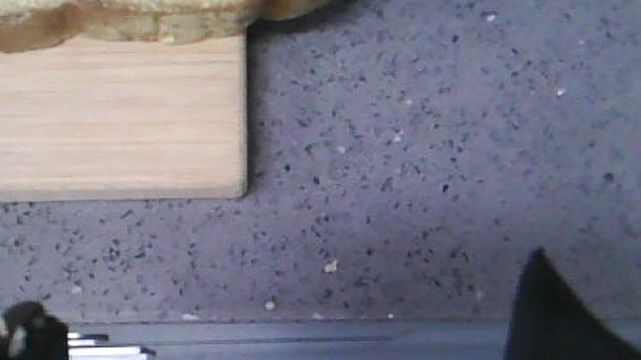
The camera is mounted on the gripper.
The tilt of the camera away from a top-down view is 16°.
